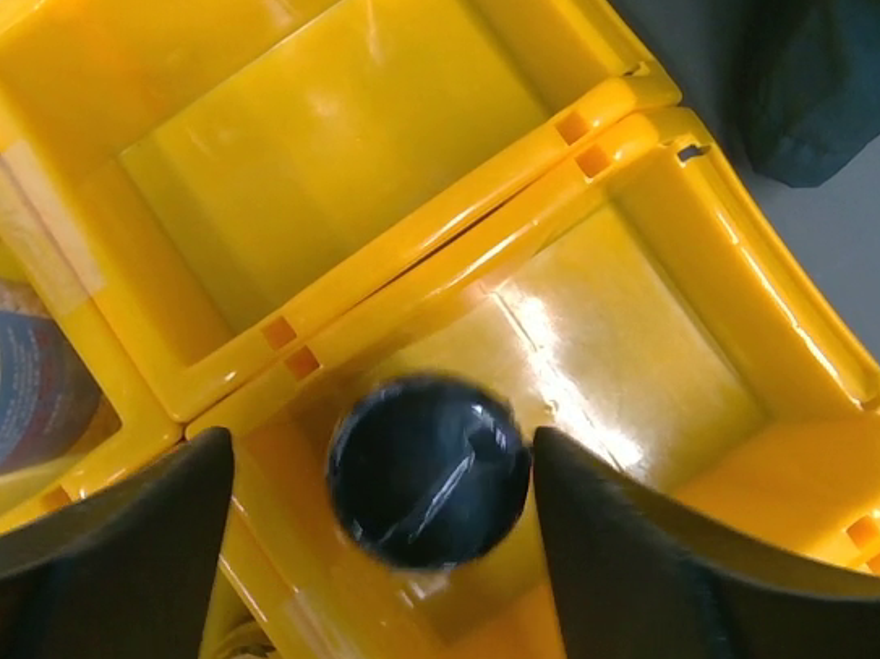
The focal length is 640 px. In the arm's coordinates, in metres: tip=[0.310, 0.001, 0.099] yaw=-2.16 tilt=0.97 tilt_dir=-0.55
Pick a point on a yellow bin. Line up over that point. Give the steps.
Yellow bin: pixel (230, 135)
Where the gripper would land: (382, 441)
Offset right in the image ≈ -0.063 m
Offset up in the image ≈ 0.110 m
Image right, in the arm's axes = (cos(yaw), sin(yaw)) = (cos(-2.16), sin(-2.16)) = (-0.556, -0.831)
Image up, in the arm's axes = (-sin(yaw), cos(yaw)) = (0.831, -0.556)
Move = offset right * image right + offset up * image up = -0.063 * (-0.556, -0.831) + 0.110 * (0.831, -0.556) = (0.126, -0.009) m
Target = tip + move = (0.310, 0.001) + (0.126, -0.009) = (0.436, -0.008) m
Distance to move = sqrt(0.126^2 + (-0.009)^2) = 0.126 m
Lined up to begin with (within 0.02 m)? 0.126 >= 0.02, so no
